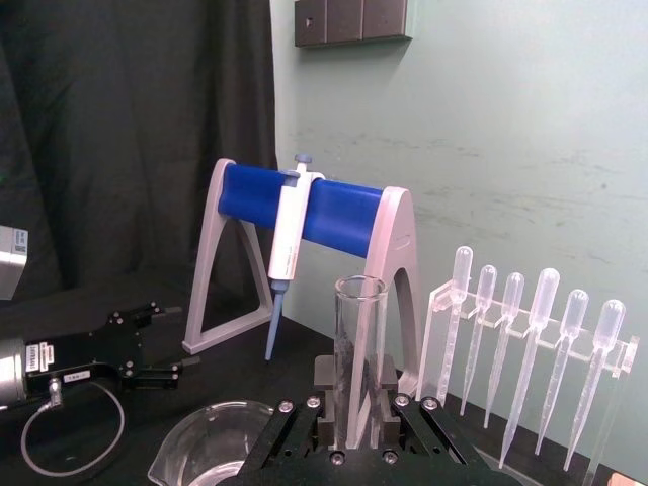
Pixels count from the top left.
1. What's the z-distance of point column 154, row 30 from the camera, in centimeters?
72.5
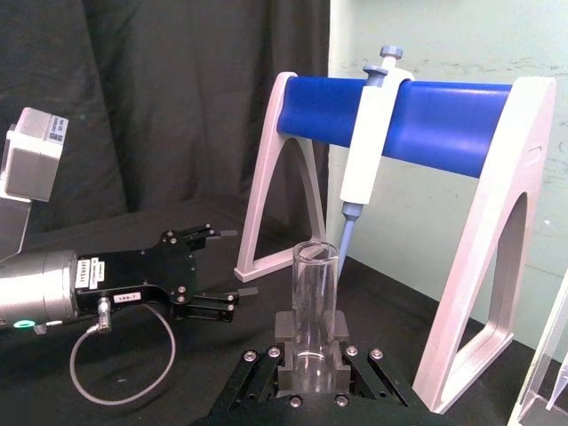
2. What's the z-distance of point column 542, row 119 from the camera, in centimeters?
24.0
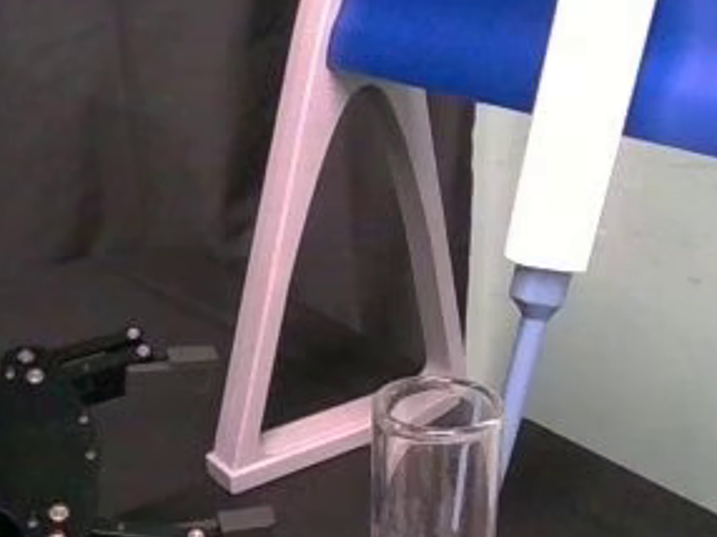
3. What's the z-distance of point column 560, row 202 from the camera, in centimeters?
32.2
